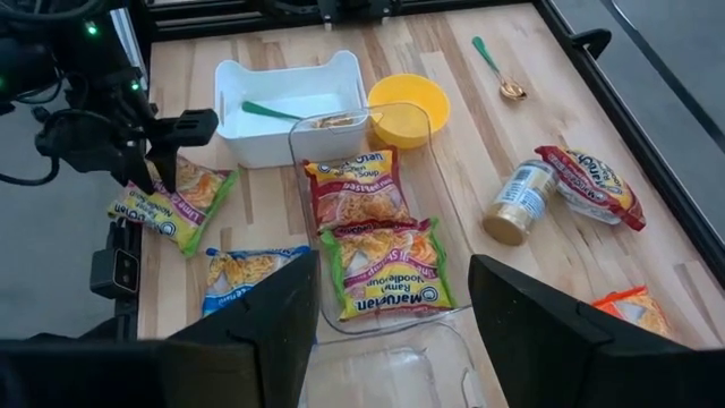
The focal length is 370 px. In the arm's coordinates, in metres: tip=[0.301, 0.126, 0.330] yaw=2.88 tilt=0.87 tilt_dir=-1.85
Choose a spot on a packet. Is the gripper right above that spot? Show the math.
Packet: at (173, 213)
Going straight down, the gripper lands at: (364, 372)
Error right in the image: about -0.238 m
Error up in the image: about 0.173 m
Image right, in the arm's axes = (cos(yaw), sin(yaw)) = (cos(2.88), sin(2.88)) = (-0.966, 0.259)
Image up, in the arm's axes = (-sin(yaw), cos(yaw)) = (-0.259, -0.966)
Move = error right * image right + error up * image up = -0.238 * (-0.966, 0.259) + 0.173 * (-0.259, -0.966) = (0.185, -0.229) m
Goal = tip + move = (0.301, 0.126) + (0.185, -0.229) = (0.486, -0.103) m
Length of the move = sqrt(0.185^2 + (-0.229)^2) = 0.294 m
Lined up (within 0.02 m)? 0.294 >= 0.02, so no
